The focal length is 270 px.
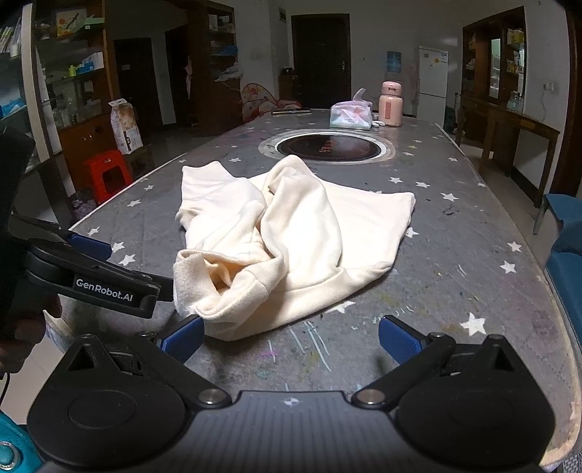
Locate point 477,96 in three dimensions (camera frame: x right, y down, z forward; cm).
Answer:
(287.6, -238.7, 289.2)

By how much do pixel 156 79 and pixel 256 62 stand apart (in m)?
1.935

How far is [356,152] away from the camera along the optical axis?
1.775ft

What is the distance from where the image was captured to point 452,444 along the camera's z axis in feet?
0.114

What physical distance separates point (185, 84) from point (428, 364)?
4969 millimetres

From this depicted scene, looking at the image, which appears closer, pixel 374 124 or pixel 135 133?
pixel 374 124

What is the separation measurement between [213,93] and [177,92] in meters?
1.215

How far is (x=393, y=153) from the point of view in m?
0.528

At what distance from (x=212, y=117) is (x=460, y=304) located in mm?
4028

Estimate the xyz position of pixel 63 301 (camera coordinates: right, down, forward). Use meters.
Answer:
(-0.257, 0.056, 0.220)

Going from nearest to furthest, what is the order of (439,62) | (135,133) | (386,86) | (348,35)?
(386,86) < (135,133) < (439,62) < (348,35)

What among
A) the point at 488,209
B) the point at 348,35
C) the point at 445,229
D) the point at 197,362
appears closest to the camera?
the point at 197,362

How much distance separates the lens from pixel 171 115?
4.158m

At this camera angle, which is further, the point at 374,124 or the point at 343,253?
the point at 374,124

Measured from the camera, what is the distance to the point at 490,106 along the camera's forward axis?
1461 millimetres

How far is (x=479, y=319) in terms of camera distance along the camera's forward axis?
0.607ft

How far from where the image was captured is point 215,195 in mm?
344

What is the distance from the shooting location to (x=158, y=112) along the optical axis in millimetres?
4069

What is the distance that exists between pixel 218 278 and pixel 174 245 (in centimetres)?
13.6

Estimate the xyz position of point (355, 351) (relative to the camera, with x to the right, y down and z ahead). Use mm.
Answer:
(45, 70, 178)

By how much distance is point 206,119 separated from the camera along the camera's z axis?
138.29 inches

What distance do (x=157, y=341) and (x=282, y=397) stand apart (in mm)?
56

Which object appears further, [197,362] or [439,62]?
[439,62]
